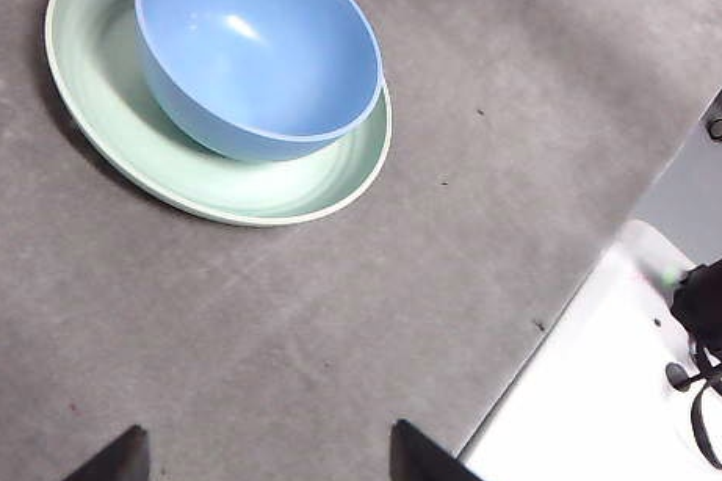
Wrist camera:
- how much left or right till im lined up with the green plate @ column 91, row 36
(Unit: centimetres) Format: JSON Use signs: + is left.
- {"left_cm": 9.9}
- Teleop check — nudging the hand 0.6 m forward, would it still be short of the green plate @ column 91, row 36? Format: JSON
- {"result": false}
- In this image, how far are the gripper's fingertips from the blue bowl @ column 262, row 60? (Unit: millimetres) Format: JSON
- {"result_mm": 350}
